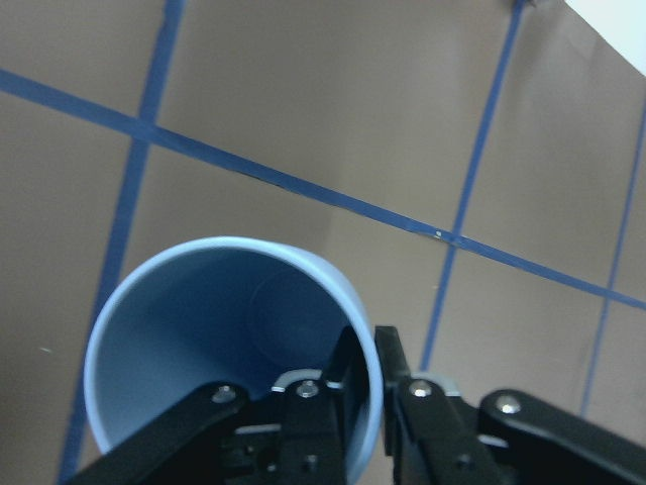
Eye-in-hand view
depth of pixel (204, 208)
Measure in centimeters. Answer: 27.4 centimeters
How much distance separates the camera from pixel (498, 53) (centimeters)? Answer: 37.6 centimeters
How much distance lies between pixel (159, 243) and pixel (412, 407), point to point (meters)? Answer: 0.197 meters
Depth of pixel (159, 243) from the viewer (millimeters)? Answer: 263 millimeters
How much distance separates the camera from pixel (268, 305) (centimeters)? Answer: 24.9 centimeters
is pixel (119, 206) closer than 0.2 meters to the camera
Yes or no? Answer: no
